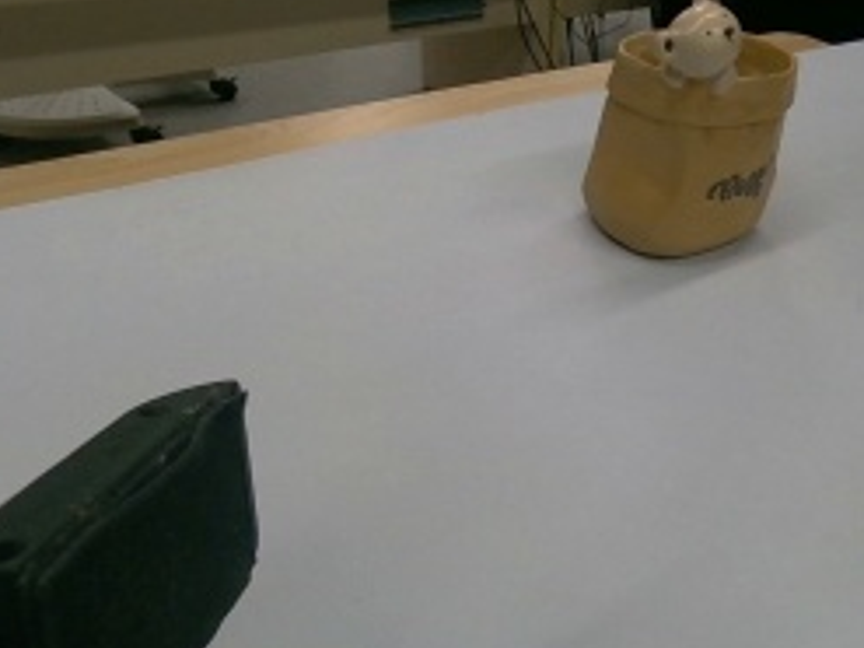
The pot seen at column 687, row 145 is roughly 73 mm across.
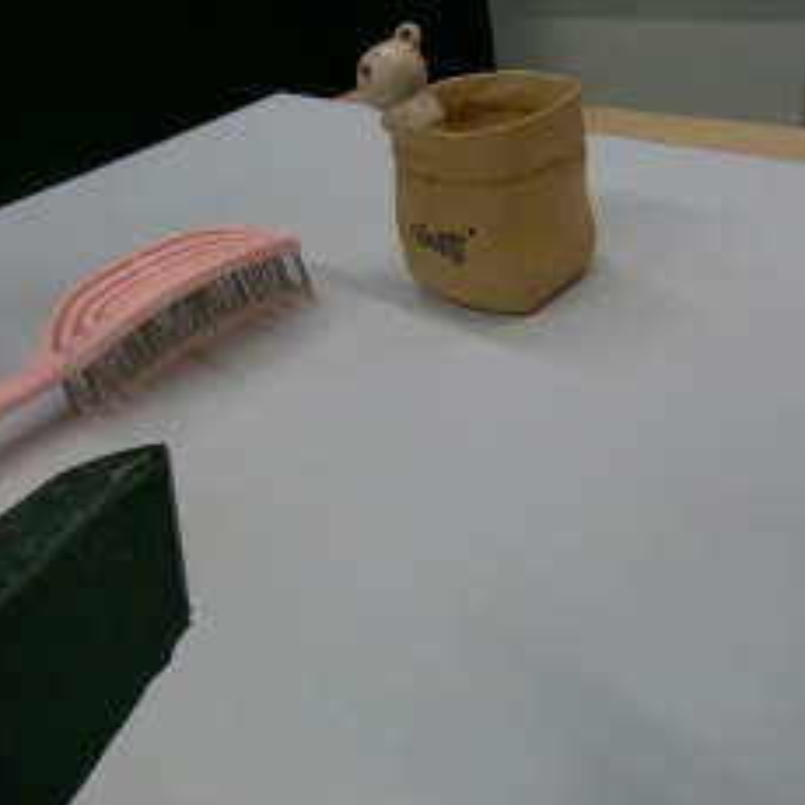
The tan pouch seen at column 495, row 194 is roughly 75 mm across.
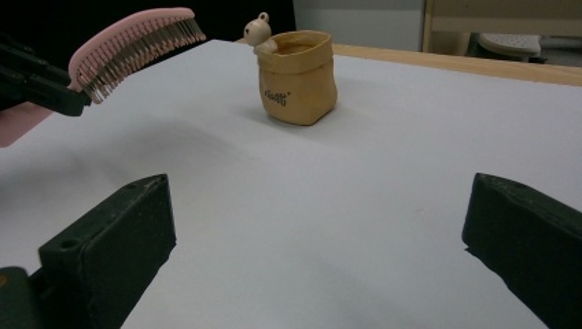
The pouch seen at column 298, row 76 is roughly 74 mm across.
